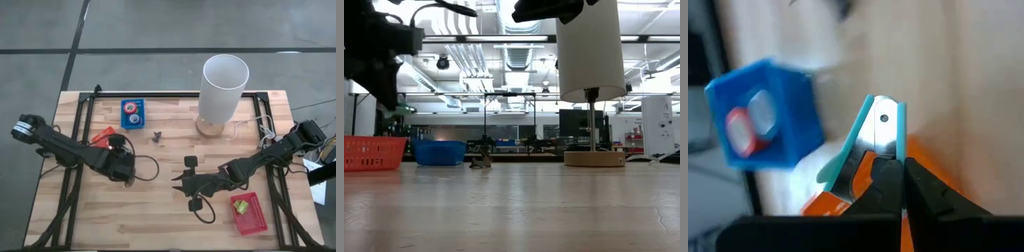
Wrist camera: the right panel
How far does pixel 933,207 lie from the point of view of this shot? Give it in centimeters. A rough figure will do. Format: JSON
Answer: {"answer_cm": 6}
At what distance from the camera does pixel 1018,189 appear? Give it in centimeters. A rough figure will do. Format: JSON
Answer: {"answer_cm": 16}
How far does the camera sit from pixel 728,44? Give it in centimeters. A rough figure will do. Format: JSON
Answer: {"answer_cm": 36}
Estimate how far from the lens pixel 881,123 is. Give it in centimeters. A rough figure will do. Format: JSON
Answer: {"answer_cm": 11}
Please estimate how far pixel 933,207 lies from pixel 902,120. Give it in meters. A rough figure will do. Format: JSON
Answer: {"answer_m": 0.06}
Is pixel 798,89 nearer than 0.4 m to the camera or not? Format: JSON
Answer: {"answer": true}
